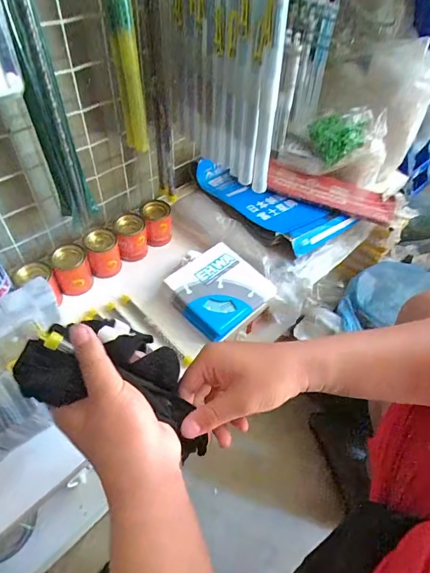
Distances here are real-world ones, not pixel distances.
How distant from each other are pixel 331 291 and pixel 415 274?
0.229 metres

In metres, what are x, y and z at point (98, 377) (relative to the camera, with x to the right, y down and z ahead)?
(-0.093, 0.072, 0.285)

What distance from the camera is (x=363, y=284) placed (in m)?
0.781

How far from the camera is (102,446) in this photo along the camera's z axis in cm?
26.9

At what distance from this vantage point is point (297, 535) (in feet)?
2.224

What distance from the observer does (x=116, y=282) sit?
2.208ft

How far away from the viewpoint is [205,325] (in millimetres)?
529

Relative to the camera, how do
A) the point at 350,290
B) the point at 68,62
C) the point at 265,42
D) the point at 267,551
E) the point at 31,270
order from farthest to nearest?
the point at 350,290 → the point at 267,551 → the point at 31,270 → the point at 68,62 → the point at 265,42

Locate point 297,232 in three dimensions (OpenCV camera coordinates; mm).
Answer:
(139, -90, 606)

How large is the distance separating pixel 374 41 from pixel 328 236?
378 mm

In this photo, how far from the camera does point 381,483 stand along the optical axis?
1.485ft

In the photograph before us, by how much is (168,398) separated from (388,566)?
26.1 cm

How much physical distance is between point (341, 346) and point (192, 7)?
484 mm

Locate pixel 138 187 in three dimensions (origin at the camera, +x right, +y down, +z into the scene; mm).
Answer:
(-144, -187, 680)

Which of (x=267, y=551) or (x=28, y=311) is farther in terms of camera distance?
(x=267, y=551)

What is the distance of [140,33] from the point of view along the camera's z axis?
523 mm

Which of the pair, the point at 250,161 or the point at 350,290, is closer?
the point at 250,161

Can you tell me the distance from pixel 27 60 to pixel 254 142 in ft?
0.895

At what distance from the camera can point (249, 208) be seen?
66.3cm

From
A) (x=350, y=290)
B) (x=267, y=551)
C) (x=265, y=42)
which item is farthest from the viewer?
(x=350, y=290)

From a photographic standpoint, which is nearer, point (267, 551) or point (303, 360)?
point (303, 360)

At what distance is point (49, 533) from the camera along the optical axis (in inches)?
27.78

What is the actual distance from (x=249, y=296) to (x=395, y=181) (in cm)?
54.2
